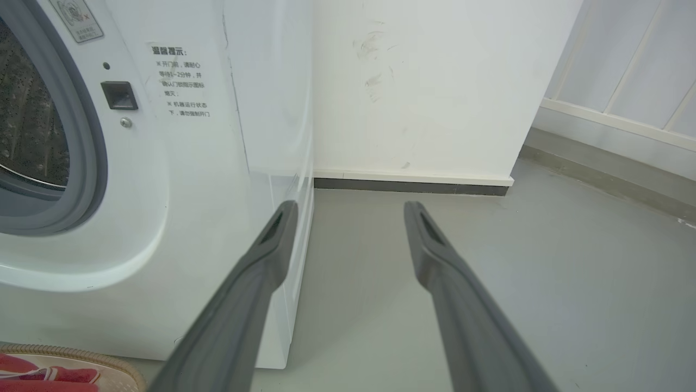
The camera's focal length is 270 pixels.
- Estimate depth: the printed Chinese notice near 177,82.
- 18.6 cm.
- How much distance separates the camera from point 514,110?
- 80.7 cm.
- which of point 339,269 and point 209,36 does the camera see from farther away
- Point 339,269.
- Give the depth of point 620,121 relative to the camera.
- 113.9 cm.
- Tell me how far into the scene point 242,270 sits, measured from the camera.
- 7.8 cm.
- Find the depth of point 571,95.
- 121.6 cm.
